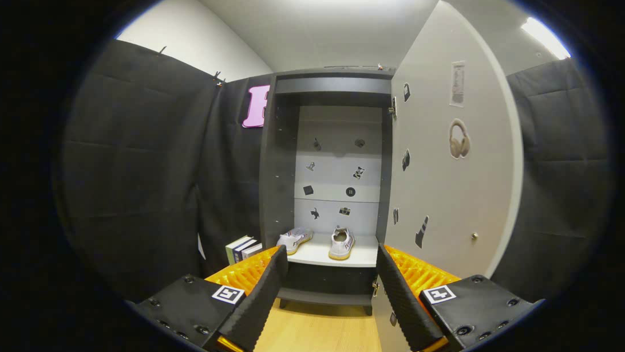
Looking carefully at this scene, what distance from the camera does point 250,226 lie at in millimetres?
802

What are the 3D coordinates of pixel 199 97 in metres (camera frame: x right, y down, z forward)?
(-0.594, -0.445, 0.750)

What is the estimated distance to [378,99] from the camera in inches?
21.94

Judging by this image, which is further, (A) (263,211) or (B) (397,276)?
(A) (263,211)

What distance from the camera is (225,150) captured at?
0.816 m

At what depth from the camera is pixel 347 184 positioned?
28.86 inches

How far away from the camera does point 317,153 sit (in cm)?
75.5

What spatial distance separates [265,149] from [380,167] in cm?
45.4

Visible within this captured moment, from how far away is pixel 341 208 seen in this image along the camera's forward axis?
73.5cm

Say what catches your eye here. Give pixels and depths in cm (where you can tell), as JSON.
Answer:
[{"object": "dark shoe cabinet", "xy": [279, 178], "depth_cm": 60.9}, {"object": "small knob", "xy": [474, 237]}]

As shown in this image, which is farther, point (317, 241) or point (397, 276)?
point (317, 241)

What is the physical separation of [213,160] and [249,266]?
80.7 cm

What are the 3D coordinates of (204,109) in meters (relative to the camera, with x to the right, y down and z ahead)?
(-0.571, -0.385, 0.797)

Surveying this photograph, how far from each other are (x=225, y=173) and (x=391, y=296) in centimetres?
85.2

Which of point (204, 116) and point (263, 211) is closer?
point (263, 211)

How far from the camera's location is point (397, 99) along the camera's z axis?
428 mm

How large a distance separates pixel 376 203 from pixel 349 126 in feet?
1.224

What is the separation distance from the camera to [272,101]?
52.7 cm
